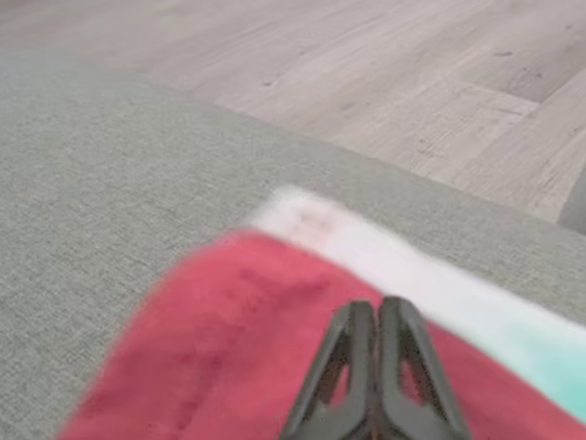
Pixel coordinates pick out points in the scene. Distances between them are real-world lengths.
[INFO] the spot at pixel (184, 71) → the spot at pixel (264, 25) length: 24.8cm.
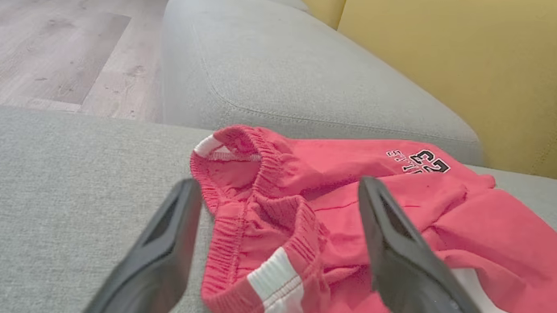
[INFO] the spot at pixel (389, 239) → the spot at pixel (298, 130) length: 52.0cm.
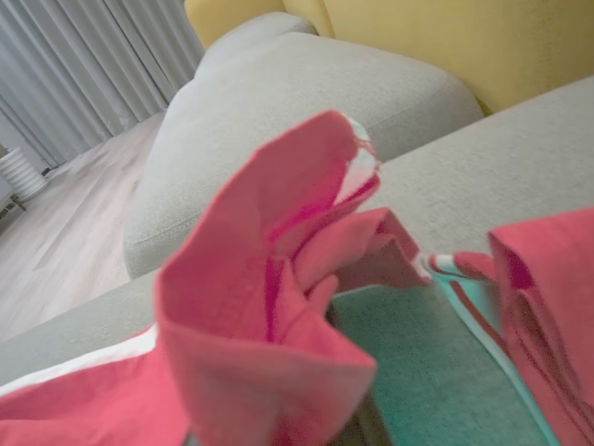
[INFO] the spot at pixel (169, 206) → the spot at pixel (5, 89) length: 372.9cm.
